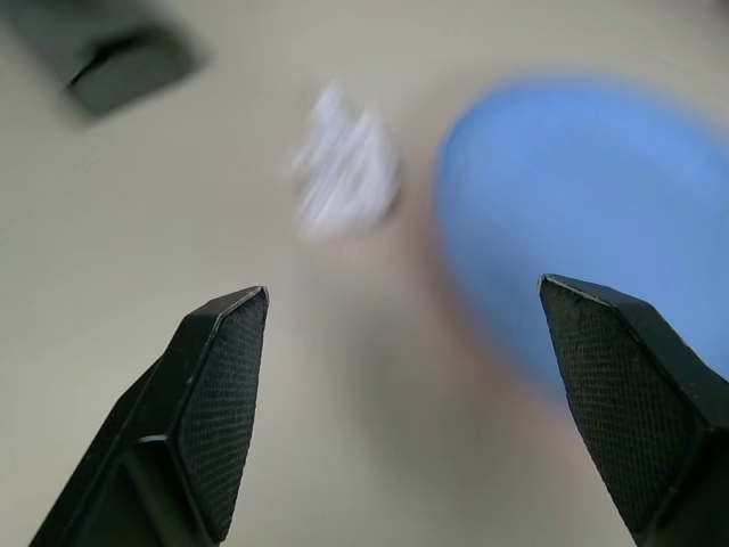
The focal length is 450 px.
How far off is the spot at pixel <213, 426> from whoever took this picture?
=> 6.7 centimeters.
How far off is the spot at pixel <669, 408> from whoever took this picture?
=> 6.1 centimeters.
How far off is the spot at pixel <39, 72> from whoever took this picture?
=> 22.5 centimeters.
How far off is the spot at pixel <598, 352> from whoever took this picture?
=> 7.8 centimeters.
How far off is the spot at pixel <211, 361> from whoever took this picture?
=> 6.8 centimeters.
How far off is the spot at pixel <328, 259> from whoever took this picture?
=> 21.0 centimeters.
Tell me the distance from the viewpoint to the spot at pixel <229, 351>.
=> 7.5 centimeters.
